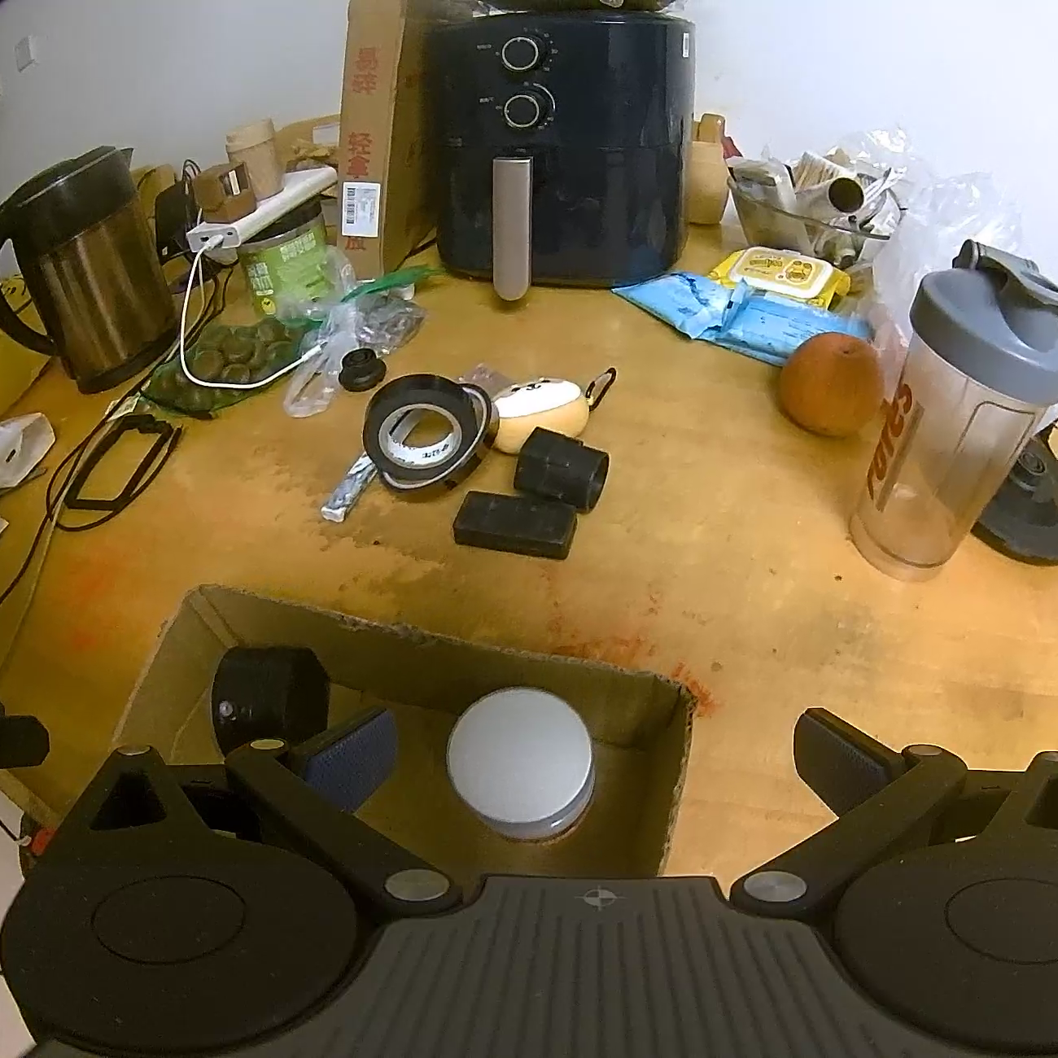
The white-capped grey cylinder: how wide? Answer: Something like 2.3 in.
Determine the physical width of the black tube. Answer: Maybe 2.1 in.
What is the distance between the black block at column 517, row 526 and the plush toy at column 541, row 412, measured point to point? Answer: ~3.2 in
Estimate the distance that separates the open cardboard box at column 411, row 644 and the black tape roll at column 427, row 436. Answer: Approximately 8.6 in.
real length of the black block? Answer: Estimated 2.8 in.
